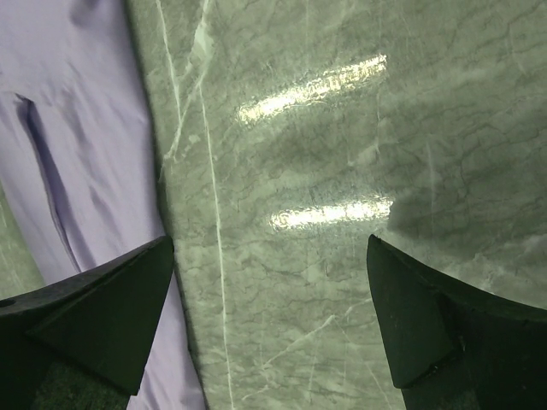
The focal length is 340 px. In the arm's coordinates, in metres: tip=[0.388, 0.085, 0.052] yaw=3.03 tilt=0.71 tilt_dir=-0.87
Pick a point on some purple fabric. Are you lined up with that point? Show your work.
Purple fabric: pixel (77, 157)
Spot straight below the gripper: (309, 213)
Error right in the picture ≈ -0.209 m
Error up in the picture ≈ 0.002 m
Picture right, in the arm's axes = (cos(yaw), sin(yaw)) = (cos(3.03), sin(3.03)) = (-0.994, 0.111)
Picture up, in the arm's axes = (-sin(yaw), cos(yaw)) = (-0.111, -0.994)
Move = error right × picture right + error up × picture up = -0.209 × (-0.994, 0.111) + 0.002 × (-0.111, -0.994) = (0.208, -0.025) m
Goal = tip + move = (0.388, 0.085) + (0.208, -0.025) = (0.596, 0.060) m
Distance to move = √(0.208² + (-0.025)²) = 0.209 m
Lined up (within 0.02 m)? 0.209 ≥ 0.02, so no
